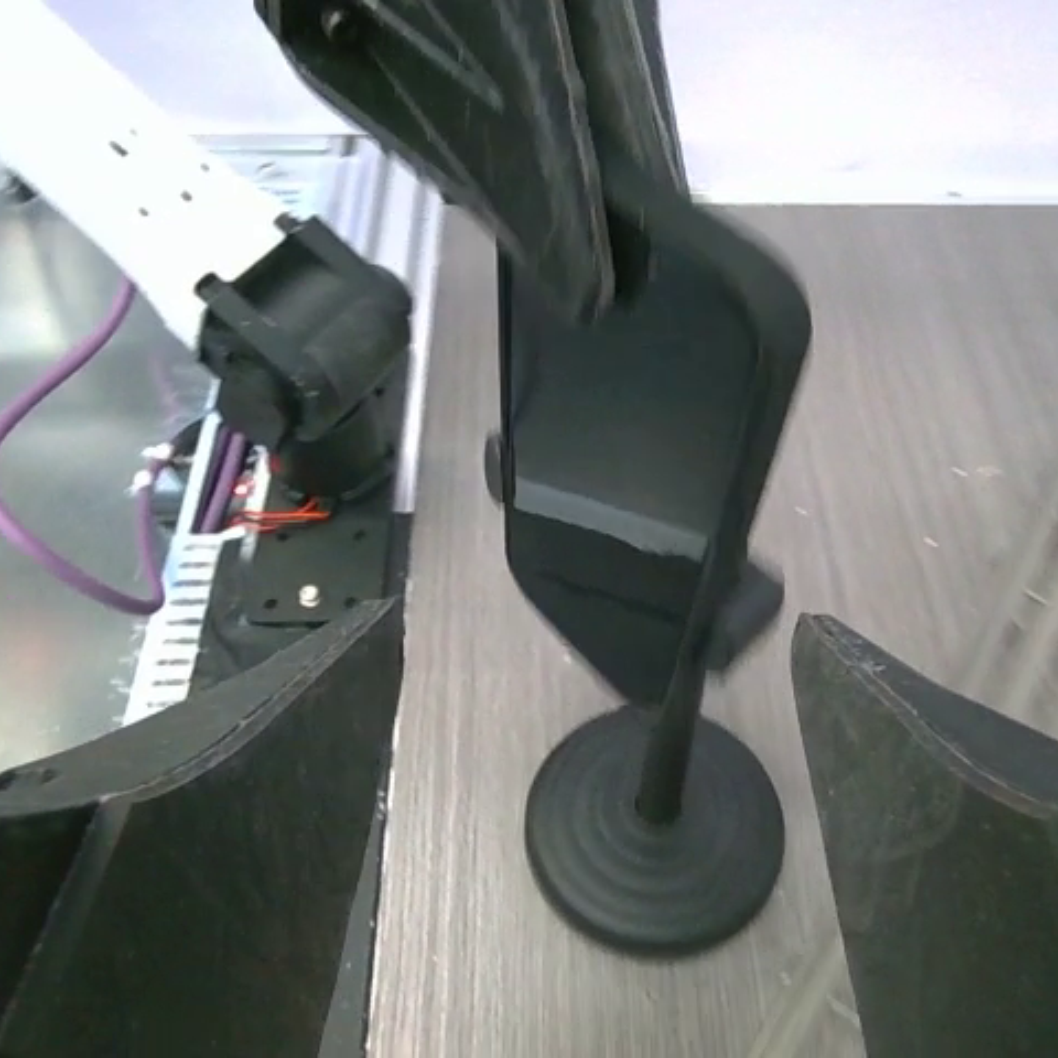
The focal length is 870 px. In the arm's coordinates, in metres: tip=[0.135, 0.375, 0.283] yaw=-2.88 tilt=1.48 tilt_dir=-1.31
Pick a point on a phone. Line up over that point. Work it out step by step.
Phone: at (640, 474)
Spot straight below the gripper: (575, 910)
Error right in the image ~ 0.010 m
Error up in the image ~ 0.046 m
Image right, in the arm's axes = (cos(yaw), sin(yaw)) = (cos(-2.88), sin(-2.88)) = (-0.966, -0.259)
Image up, in the arm's axes = (-sin(yaw), cos(yaw)) = (0.259, -0.966)
Move = error right * image right + error up * image up = 0.010 * (-0.966, -0.259) + 0.046 * (0.259, -0.966) = (0.002, -0.047) m
Target = tip + move = (0.135, 0.375) + (0.002, -0.047) = (0.137, 0.328) m
Distance to move = sqrt(0.002**2 + (-0.047)**2) = 0.047 m
Lined up before the move (within 0.02 m)? 0.047 >= 0.02, so no
